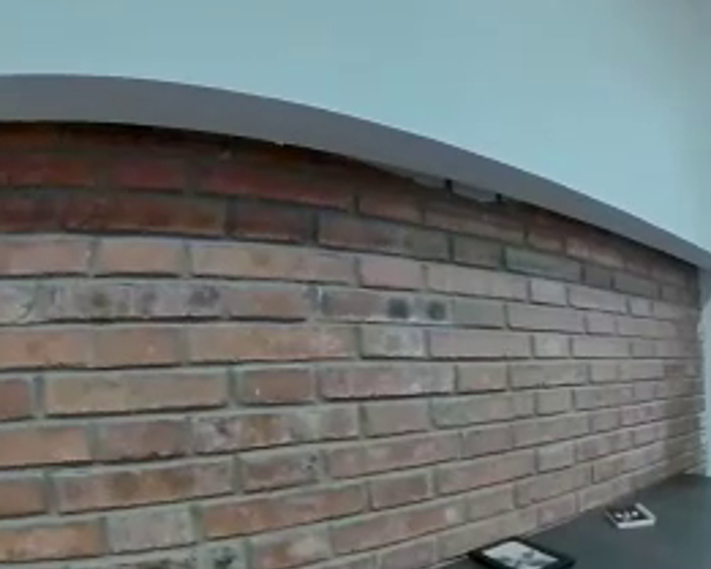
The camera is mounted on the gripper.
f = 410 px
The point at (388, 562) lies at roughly fifty-three centimetres from the camera.
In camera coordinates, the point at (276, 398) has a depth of fifty-five centimetres.
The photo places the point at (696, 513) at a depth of fifty-seven centimetres.
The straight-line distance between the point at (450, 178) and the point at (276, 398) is forty-three centimetres.
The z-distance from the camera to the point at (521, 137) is sixty-two centimetres.
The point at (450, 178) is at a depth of sixty-six centimetres.
